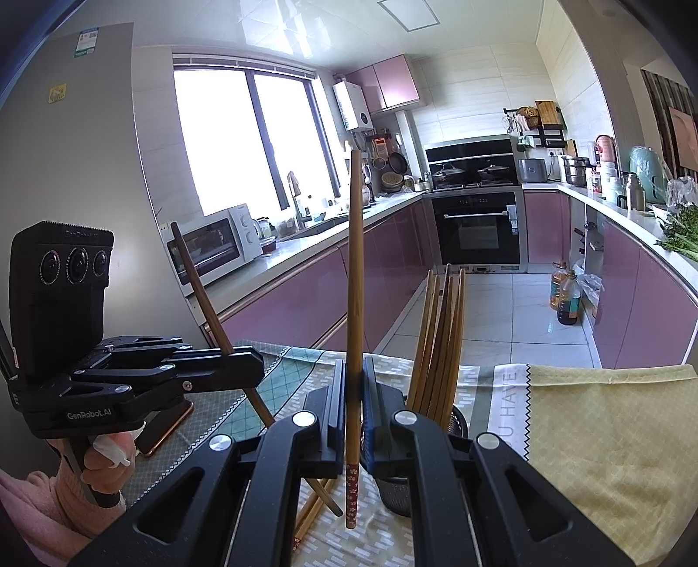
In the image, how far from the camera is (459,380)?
1.120 ft

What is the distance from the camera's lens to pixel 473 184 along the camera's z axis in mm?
2066

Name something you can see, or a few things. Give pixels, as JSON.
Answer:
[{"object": "chopstick", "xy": [205, 296]}]

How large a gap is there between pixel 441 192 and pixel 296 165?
1241 millimetres

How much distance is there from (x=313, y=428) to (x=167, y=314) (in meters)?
0.596

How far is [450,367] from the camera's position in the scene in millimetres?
198

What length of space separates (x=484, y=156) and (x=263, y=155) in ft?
6.223

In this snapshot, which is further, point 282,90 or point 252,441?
point 282,90

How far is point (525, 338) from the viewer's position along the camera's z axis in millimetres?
1349

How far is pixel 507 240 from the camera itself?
1981 mm

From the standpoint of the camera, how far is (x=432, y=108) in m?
2.126

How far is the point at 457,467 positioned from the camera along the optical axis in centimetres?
6.3

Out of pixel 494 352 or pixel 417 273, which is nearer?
pixel 494 352

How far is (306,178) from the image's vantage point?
2043 millimetres

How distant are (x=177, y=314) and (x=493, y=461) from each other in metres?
0.651

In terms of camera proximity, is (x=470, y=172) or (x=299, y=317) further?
(x=470, y=172)

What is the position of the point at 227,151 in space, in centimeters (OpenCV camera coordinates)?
(-78.1, -94.5, 136.4)

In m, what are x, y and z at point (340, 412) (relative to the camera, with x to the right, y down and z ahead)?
(-0.004, 0.037, 0.085)
